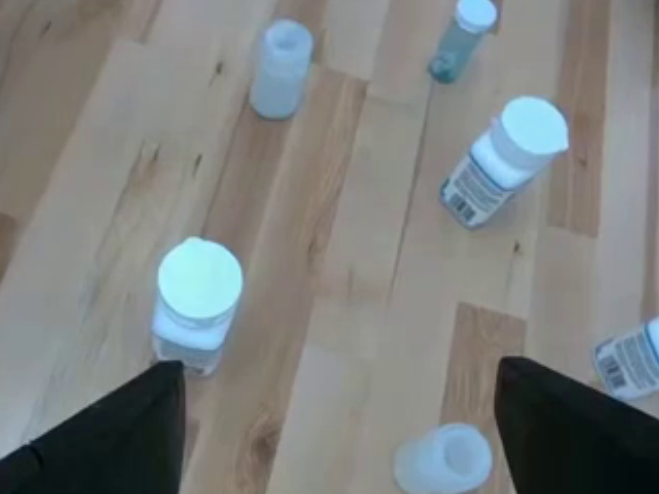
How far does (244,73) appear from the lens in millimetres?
460

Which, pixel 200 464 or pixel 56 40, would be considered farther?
pixel 56 40

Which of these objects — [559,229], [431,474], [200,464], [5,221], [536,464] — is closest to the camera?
[536,464]

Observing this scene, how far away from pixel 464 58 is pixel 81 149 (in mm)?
266

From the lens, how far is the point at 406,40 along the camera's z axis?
505mm

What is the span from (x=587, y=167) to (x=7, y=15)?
1.364 ft

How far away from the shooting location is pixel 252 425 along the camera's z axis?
362 mm

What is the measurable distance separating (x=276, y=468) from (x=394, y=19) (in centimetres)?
33.8

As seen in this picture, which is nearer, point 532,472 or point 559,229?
point 532,472

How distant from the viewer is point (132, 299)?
376mm

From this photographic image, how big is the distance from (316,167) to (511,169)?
123mm

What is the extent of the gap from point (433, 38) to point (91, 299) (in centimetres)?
31.6

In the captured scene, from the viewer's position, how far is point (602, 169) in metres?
0.494

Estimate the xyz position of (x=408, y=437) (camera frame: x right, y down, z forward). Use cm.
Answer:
(4.4, 10.9, 37.9)

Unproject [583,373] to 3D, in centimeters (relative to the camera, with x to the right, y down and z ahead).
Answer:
(15.6, 7.9, 42.1)

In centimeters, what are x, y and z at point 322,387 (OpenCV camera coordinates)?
(-0.5, 8.1, 38.0)

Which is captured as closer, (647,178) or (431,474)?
(431,474)

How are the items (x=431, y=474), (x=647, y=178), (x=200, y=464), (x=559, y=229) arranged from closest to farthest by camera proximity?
(x=431, y=474)
(x=200, y=464)
(x=559, y=229)
(x=647, y=178)

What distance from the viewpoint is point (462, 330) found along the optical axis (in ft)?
1.362

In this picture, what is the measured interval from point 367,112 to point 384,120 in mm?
13

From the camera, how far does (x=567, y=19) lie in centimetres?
55.2

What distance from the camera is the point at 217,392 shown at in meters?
0.365

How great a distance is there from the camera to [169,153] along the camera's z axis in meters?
0.421
